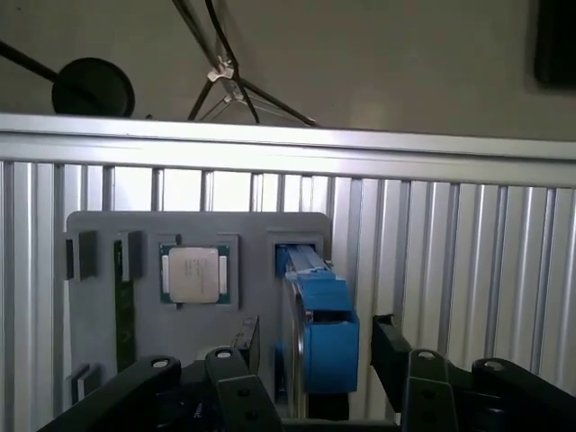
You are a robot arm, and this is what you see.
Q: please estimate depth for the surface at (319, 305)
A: Approx. 13.7cm.
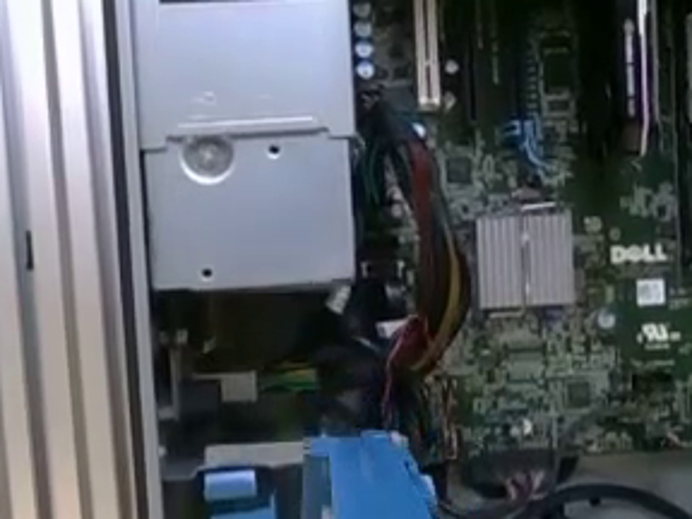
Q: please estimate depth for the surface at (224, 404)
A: Approx. 35.3cm.
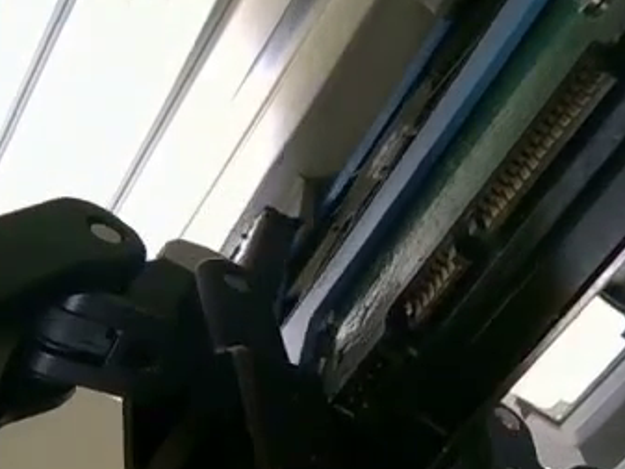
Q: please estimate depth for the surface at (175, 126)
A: Approx. 24.1cm.
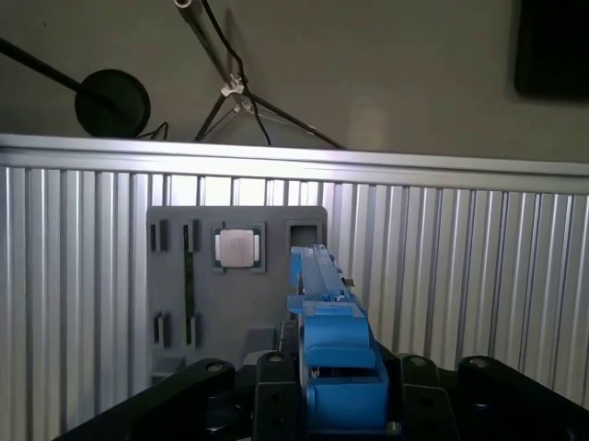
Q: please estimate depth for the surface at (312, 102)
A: Approx. 123.0cm.
